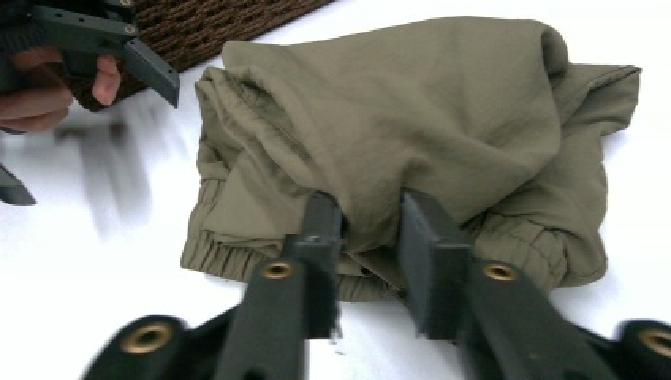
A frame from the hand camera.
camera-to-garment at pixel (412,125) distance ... 98 millimeters
